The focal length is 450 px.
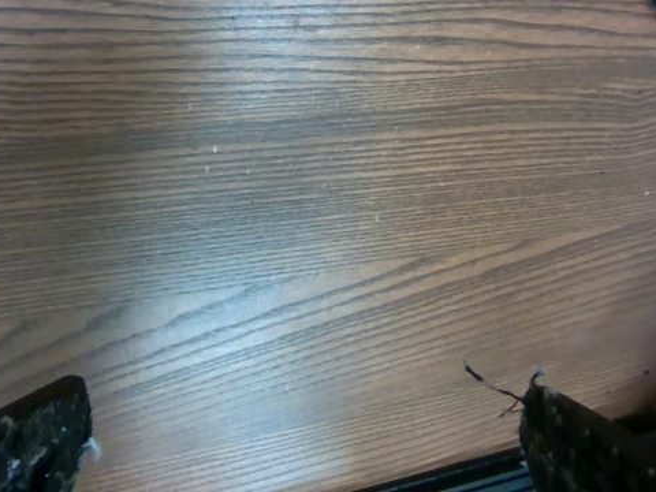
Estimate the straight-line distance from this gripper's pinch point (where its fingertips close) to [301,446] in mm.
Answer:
250

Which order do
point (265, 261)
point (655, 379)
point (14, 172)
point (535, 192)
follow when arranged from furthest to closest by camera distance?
point (655, 379) → point (535, 192) → point (265, 261) → point (14, 172)

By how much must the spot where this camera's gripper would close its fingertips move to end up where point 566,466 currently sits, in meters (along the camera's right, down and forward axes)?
(0.048, 0.006, -0.013)

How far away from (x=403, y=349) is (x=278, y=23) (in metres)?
0.214

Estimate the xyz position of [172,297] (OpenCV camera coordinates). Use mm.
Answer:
(-86, 28, 242)

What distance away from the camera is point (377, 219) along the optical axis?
0.256m

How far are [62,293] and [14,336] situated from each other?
0.120ft

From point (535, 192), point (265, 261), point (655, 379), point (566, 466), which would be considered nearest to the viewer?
point (566, 466)

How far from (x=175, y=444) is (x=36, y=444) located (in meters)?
0.237

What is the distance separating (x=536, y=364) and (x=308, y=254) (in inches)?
8.56

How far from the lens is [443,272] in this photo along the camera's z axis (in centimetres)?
28.7

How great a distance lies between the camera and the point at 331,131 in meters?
0.227

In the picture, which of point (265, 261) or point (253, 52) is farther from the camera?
point (265, 261)

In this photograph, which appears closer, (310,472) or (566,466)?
(566,466)

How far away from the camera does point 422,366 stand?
1.044 feet

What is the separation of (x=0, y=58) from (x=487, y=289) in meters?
0.292

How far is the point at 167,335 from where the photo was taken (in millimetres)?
251

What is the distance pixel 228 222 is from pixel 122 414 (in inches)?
5.55

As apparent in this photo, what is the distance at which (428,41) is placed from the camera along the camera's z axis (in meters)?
0.221

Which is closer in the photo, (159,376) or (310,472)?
(159,376)

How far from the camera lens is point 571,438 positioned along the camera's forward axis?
0.262 ft

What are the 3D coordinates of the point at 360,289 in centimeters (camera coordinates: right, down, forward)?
(1.9, 2.6, 27.4)

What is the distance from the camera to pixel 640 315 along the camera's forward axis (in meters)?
0.360

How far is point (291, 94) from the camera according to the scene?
0.214m

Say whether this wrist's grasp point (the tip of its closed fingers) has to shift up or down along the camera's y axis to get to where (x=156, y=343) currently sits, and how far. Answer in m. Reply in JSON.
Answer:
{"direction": "down", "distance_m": 0.022}

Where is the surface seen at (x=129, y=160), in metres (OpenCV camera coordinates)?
(-0.094, -0.040, 0.206)

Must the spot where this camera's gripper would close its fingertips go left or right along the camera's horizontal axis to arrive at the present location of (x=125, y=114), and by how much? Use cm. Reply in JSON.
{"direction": "left", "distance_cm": 8.7}
